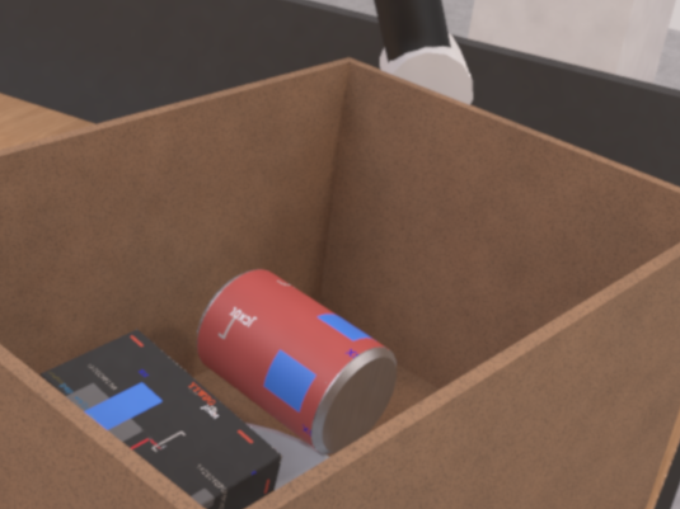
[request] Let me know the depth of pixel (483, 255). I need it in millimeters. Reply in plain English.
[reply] Depth: 748 millimeters.
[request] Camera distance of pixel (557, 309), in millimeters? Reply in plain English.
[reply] 720 millimeters or so.
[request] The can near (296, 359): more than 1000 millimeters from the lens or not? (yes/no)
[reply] No.
